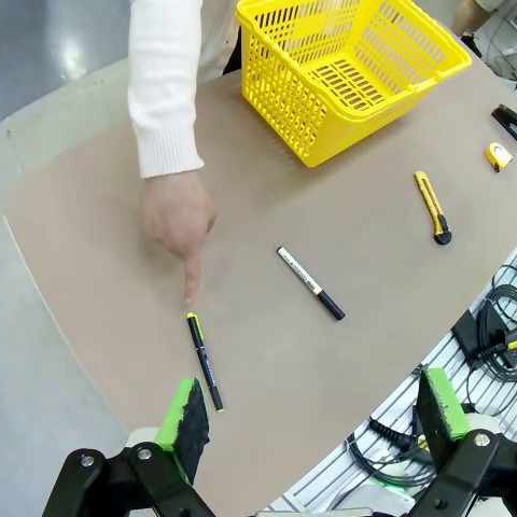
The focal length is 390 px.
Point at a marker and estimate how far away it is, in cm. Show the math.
Position in the image: (313, 285)
Opposite edges: (279, 248), (342, 318)
Apparent size = √((342 - 279)² + (318 - 248)²) = 94 px
Real size ≈ 13.5 cm
Distance from the camera = focal length · real size / apparent size = 390 · 13.5 / 94 = 56.0 cm
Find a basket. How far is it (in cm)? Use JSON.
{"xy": [335, 69], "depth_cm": 72.2}
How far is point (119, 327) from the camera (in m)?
0.469
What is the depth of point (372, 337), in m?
0.566
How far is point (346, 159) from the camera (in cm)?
65.7
